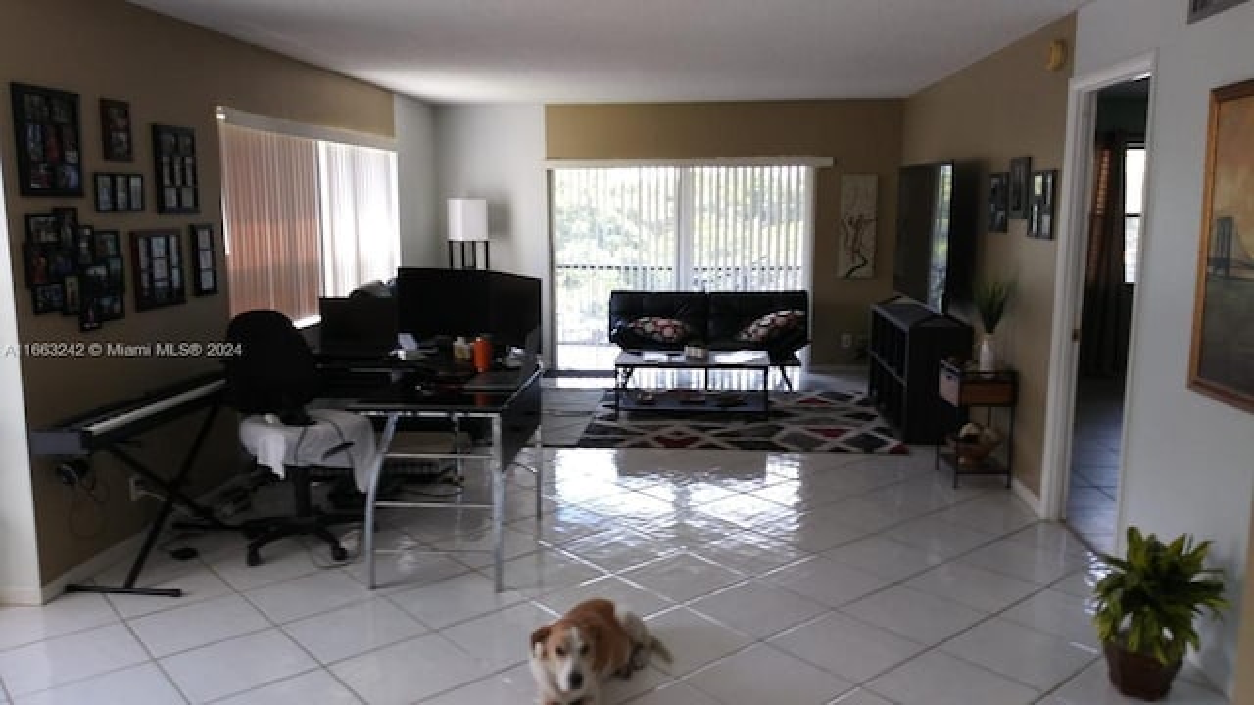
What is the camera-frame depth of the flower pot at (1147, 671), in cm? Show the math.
Opposite edges: (1103, 648), (1180, 667)
Real size parallel to the image plane ≈ 25.7 cm
Size in pixels = √((1180 − 1103)² + (667 − 648)²) = 79 px
Focal length ≈ 930 px
Depth = focal length × real size / size in pixels = 930 × 25.7 / 79 = 302.5 cm
